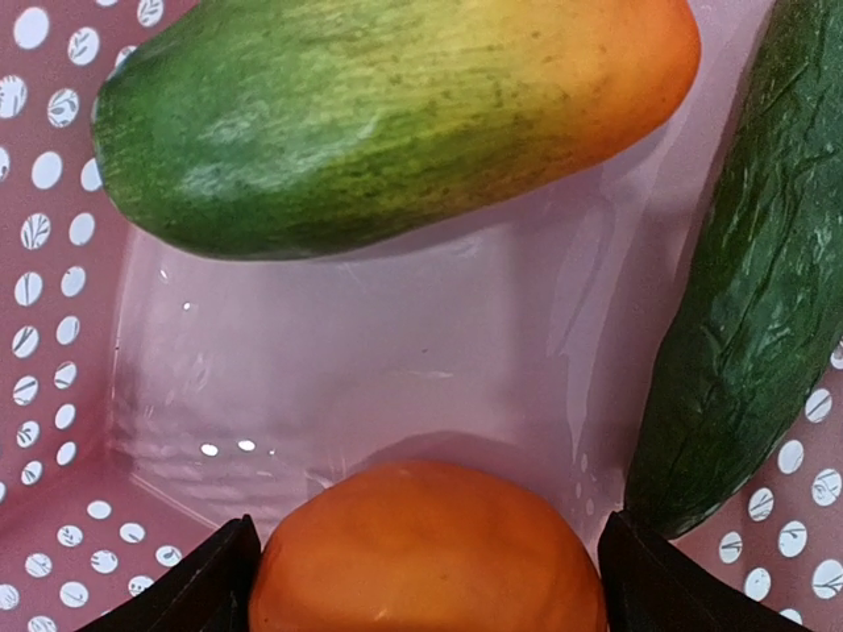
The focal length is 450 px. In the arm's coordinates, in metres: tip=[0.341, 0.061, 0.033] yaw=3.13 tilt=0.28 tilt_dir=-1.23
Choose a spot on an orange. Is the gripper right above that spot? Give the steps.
Orange: pixel (428, 554)
Going straight down, the gripper lands at: (437, 487)
Offset right in the image ≈ 0.003 m
Offset up in the image ≈ 0.017 m (measured in the arm's xy plane; from this camera angle, the point appears below the landing spot)
Image right, in the arm's axes = (cos(yaw), sin(yaw)) = (cos(3.13), sin(3.13)) = (-1.000, 0.012)
Image up, in the arm's axes = (-sin(yaw), cos(yaw)) = (-0.012, -1.000)
Move = offset right · image right + offset up · image up = 0.003 · (-1.000, 0.012) + 0.017 · (-0.012, -1.000) = (-0.003, -0.017) m
Goal = tip + move = (0.341, 0.061) + (-0.003, -0.017) = (0.338, 0.044) m
Length of the move = √((-0.003)² + (-0.017)²) = 0.017 m
Lined up (within 0.02 m)? 0.017 < 0.02, so yes
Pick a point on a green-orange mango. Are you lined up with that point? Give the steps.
Green-orange mango: pixel (397, 107)
Going straight down, the gripper lands at: (437, 487)
Offset right in the image ≈ 0.000 m
Offset up in the image ≈ 0.085 m
Image right, in the arm's axes = (cos(yaw), sin(yaw)) = (cos(3.13), sin(3.13)) = (-1.000, 0.012)
Image up, in the arm's axes = (-sin(yaw), cos(yaw)) = (-0.012, -1.000)
Move = offset right · image right + offset up · image up = 0.000 · (-1.000, 0.012) + 0.085 · (-0.012, -1.000) = (-0.001, -0.085) m
Goal = tip + move = (0.341, 0.061) + (-0.001, -0.085) = (0.340, -0.024) m
Length of the move = √((-0.001)² + (-0.085)²) = 0.085 m
Lined up (within 0.02 m)? 0.085 ≥ 0.02, so no
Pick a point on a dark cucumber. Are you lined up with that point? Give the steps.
Dark cucumber: pixel (751, 291)
Going straight down, the gripper lands at: (437, 487)
Offset right in the image ≈ 0.063 m
Offset up in the image ≈ 0.059 m
Image right, in the arm's axes = (cos(yaw), sin(yaw)) = (cos(3.13), sin(3.13)) = (-1.000, 0.012)
Image up, in the arm's axes = (-sin(yaw), cos(yaw)) = (-0.012, -1.000)
Move = offset right · image right + offset up · image up = 0.063 · (-1.000, 0.012) + 0.059 · (-0.012, -1.000) = (-0.064, -0.058) m
Goal = tip + move = (0.341, 0.061) + (-0.064, -0.058) = (0.277, 0.003) m
Length of the move = √((-0.064)² + (-0.058)²) = 0.086 m
Lined up (within 0.02 m)? 0.086 ≥ 0.02, so no
